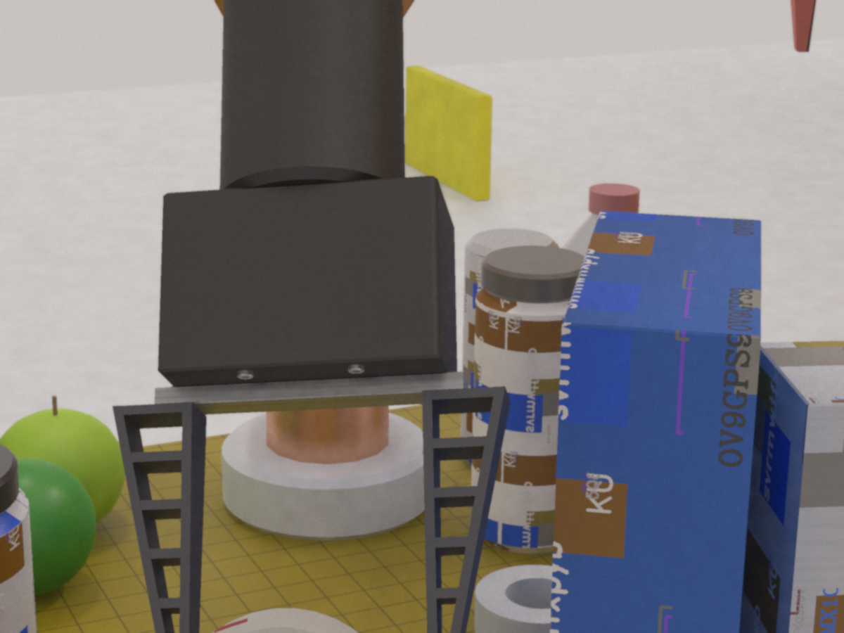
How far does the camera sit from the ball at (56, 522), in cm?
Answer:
86.2 cm
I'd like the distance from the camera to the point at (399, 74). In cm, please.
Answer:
58.9 cm
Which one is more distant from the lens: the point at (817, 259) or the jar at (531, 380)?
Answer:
The point at (817, 259)
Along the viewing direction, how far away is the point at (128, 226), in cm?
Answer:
400.5 cm
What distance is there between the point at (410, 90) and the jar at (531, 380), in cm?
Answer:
364.8 cm
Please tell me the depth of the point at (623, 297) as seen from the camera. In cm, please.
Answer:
64.1 cm
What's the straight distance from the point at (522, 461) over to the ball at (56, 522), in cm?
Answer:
23.3 cm
